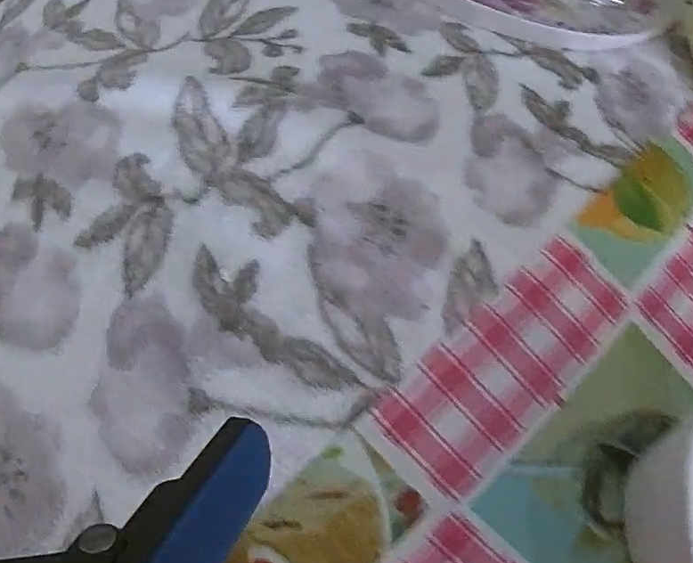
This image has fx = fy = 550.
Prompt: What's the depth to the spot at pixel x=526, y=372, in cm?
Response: 21.3

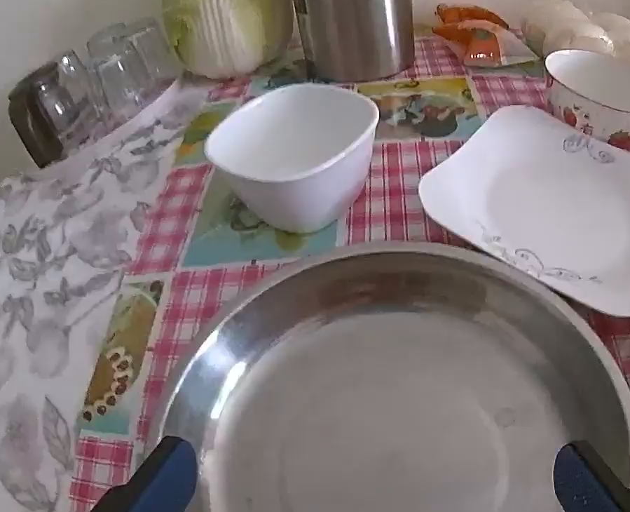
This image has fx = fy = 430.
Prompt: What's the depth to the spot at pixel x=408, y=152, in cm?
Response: 34.2

